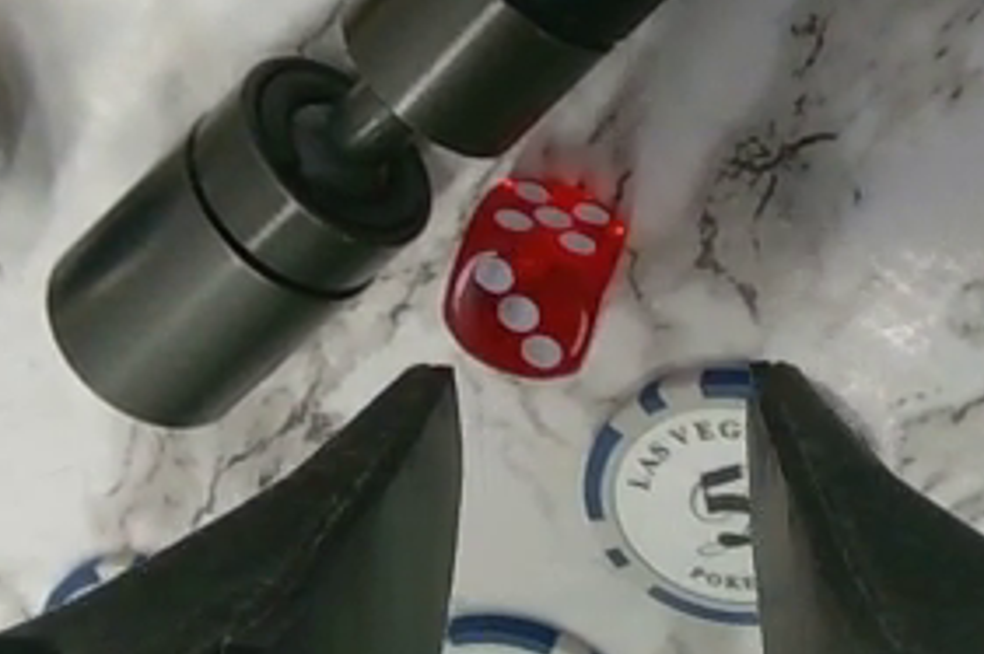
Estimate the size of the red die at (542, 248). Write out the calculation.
Real size ≈ 2.3 cm
Opposite edges: (499, 367), (566, 183)
Size in pixels = √((566 − 499)² + (367 − 183)²) = 196 px
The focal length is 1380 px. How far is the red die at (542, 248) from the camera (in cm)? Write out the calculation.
Depth = focal length × real size / size in pixels = 1380 × 2.3 / 196 = 16.2 cm
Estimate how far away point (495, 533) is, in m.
0.195
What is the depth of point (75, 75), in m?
0.172
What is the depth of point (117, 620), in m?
0.082
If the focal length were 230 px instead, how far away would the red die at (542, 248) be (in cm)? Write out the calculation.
Depth = focal length × real size / size in pixels = 230 × 2.3 / 196 = 2.7 cm
